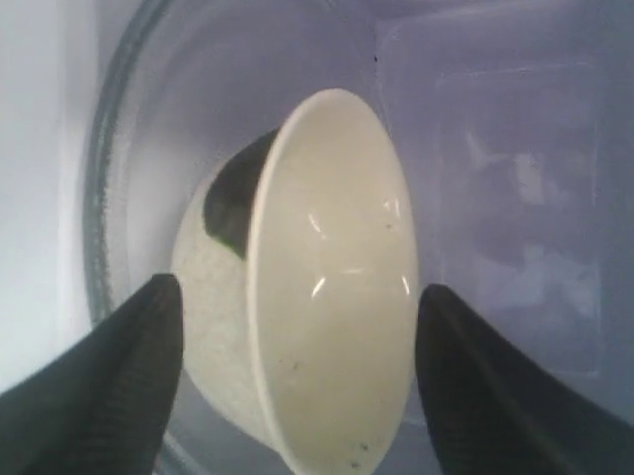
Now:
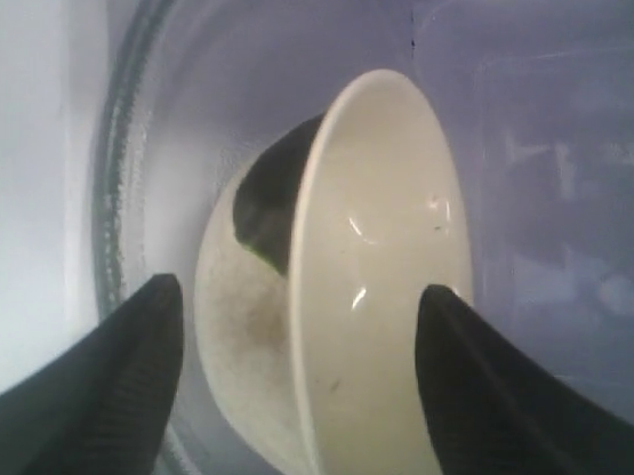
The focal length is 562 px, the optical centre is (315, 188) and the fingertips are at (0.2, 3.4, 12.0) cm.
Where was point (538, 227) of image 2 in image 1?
[497, 230]
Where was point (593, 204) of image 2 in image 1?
[548, 209]
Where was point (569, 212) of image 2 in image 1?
[525, 217]
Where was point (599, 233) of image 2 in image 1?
[553, 236]
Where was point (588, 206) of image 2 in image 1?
[543, 211]
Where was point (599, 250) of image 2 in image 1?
[553, 252]
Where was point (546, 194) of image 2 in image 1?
[503, 199]
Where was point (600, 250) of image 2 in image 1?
[554, 252]
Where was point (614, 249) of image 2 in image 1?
[566, 251]
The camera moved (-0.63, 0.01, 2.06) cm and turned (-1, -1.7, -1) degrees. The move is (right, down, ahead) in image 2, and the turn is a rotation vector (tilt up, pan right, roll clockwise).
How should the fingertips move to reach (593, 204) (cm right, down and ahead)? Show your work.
Same point in image 1: (548, 209)
Lens distortion: small
With the camera's turn undone = (548, 209) rotated by (1, 1.7, 1) degrees = (567, 204)
Parallax in x = 567 - 593 = -26 px
Pixels from centre = 567 - 315 = 252 px
Depth = (focal length × move right - pixels from centre × move ahead) / parallax = (562 × (-0.63) - 252 × 2.06) / (-26) = (-354.06 - 519.12) / (-26) = -873.18 / (-26) = 33.6 cm
Right of the camera = (x - centre x) × depth / focal length = (593 - 315) × 33.6 / 562 = 16.6 cm
Down from the camera = (y - centre y) × depth / focal length = (204 - 188) × 33.6 / 562 = 1.0 cm
Offset = (right, down, depth) - fingertips = (16.6, 1.0, 33.6) - (0.2, 3.4, 12.0) = (16.4, -2.4, 21.6) cm
Between the fingers? no
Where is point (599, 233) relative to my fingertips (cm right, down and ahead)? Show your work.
Same point in image 1: (553, 236)
Lens distortion: small
With the camera's turn undone = (553, 236) rotated by (1, 1.7, 1) degrees = (572, 231)
Parallax in x = 572 - 599 = -27 px
Pixels from centre = 572 - 315 = 257 px
Depth = (focal length × move right - pixels from centre × move ahead) / parallax = (562 × (-0.63) - 257 × 2.06) / (-27) = (-354.06 - 529.42) / (-27) = -883.48 / (-27) = 32.7 cm
Right of the camera ≈ 16.3 cm
Down from the camera ≈ 2.6 cm
Offset = (right, down, depth) - fingertips = (16.3, 2.6, 32.7) - (0.2, 3.4, 12.0) = (16.1, -0.8, 20.7) cm
Between the fingers? no
